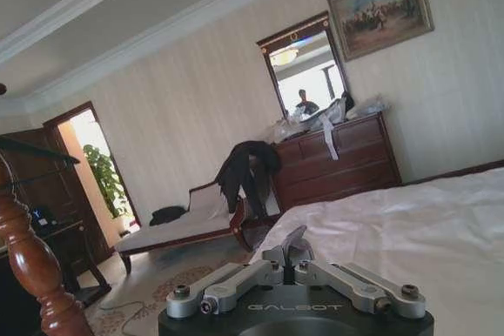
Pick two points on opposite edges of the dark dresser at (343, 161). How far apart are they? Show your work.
Real size ≈ 112.6 cm
Endpoints: (273, 181), (391, 148)
Size in the image = sqrt((391 - 273)^2 + (181 - 148)^2) = 123 px
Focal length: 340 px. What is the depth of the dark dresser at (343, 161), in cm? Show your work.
Depth = focal length * real size / size in the image = 340 * 112.6 / 123 = 311.3 cm
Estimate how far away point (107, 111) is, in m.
4.36
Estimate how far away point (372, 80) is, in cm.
328.7
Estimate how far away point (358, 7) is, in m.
3.15
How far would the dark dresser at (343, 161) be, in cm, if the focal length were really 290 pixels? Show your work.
Depth = focal length * real size / size in the image = 290 * 112.6 / 123 = 265.5 cm
